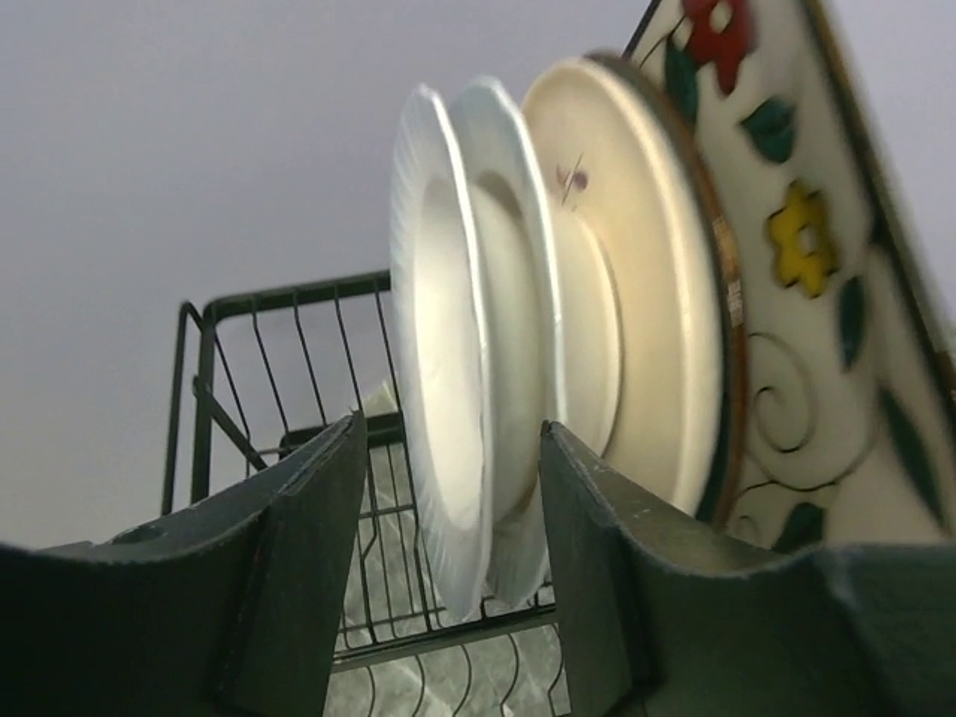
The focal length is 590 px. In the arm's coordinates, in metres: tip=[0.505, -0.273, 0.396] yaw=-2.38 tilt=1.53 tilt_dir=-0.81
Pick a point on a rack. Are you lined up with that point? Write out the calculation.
Rack: pixel (290, 357)
Spot straight below the gripper: (484, 678)
Error right in the picture ≈ -0.155 m
Error up in the picture ≈ 0.210 m
Picture right, in the arm's axes = (cos(yaw), sin(yaw)) = (cos(-2.38), sin(-2.38)) = (-0.724, -0.690)
Picture up, in the arm's axes = (-sin(yaw), cos(yaw)) = (0.690, -0.724)
Move = error right × picture right + error up × picture up = -0.155 × (-0.724, -0.690) + 0.210 × (0.690, -0.724) = (0.257, -0.045) m
New position = tip + move = (0.505, -0.273) + (0.257, -0.045) = (0.762, -0.318) m
Length of the move = √(0.257² + (-0.045)²) = 0.261 m
Lined up (within 0.02 m)? 0.261 ≥ 0.02, so no
